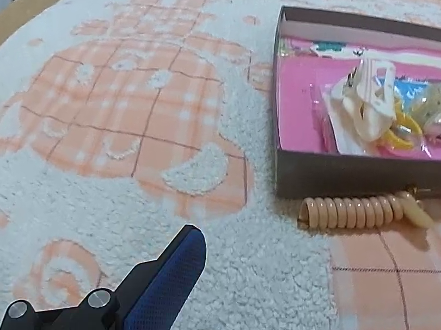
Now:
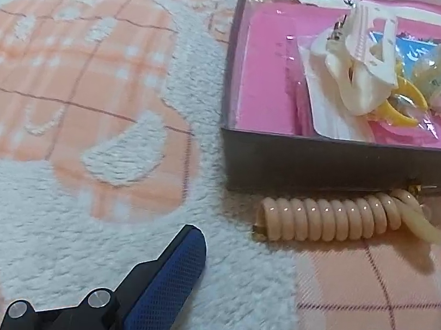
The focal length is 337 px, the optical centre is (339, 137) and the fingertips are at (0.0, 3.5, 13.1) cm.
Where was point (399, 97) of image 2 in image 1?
[400, 127]
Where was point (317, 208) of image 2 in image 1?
[343, 204]
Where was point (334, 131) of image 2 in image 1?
[352, 153]
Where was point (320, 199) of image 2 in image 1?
[345, 198]
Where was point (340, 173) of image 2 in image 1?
[357, 180]
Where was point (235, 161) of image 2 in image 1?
[283, 174]
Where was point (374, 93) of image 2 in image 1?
[380, 125]
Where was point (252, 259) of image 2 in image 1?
[298, 240]
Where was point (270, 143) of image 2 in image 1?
[309, 160]
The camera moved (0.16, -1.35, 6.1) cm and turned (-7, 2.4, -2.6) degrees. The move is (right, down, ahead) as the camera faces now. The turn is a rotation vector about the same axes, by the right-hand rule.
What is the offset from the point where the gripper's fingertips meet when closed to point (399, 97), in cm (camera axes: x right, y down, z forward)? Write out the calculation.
Match in image 1: (400, 127)
Lens distortion: small
Corrected for the turn = (400, 127) rotated by (7, -2.4, 2.6) degrees = (387, 88)
Disparity in x = 387 − 399 = -12 px
Pixels from centre = 387 − 339 = 48 px
Depth = (focal length × move right − pixels from centre × move ahead) ÷ disparity = (337 × 0.16 − 48 × 6.1) ÷ (-12) = (53.92 − 292.8) ÷ (-12) = -238.88 ÷ (-12) = 19.9 cm
Right of the camera = (x − centre x) × depth ÷ focal length = (399 − 339) × 19.9 ÷ 337 = 3.5 cm
Down from the camera = (y − centre y) × depth ÷ focal length = (97 − 137) × 19.9 ÷ 337 = -2.4 cm
From the fingertips = (right, down, depth) − fingertips = (3.5, -2.4, 19.9) − (0.0, 3.5, 13.1) = (3.5, -5.9, 6.8) cm
Between the fingers? no
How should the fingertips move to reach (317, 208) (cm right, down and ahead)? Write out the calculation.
Match in image 1: (343, 204)
Lens distortion: small
Corrected for the turn = (343, 204) rotated by (7, -2.4, 2.6) degrees = (327, 162)
Disparity in y = 162 − 208 = -46 px
Pixels from centre = 162 − 137 = 25 px
Depth = (focal length × move down − pixels from centre × move ahead) ÷ disparity = (337 × (-1.35) − 25 × 6.1) ÷ (-46) = (-454.95 − 152.5) ÷ (-46) = -607.45 ÷ (-46) = 13.2 cm
Right of the camera = (x − centre x) × depth ÷ focal length = (317 − 339) × 13.2 ÷ 337 = -0.9 cm
Down from the camera = (y − centre y) × depth ÷ focal length = (208 − 137) × 13.2 ÷ 337 = 2.8 cm
From the fingertips = (right, down, depth) − fingertips = (-0.9, 2.8, 13.2) − (0.0, 3.5, 13.1) = (-0.9, -0.7, 0.1) cm
Between the fingers? yes
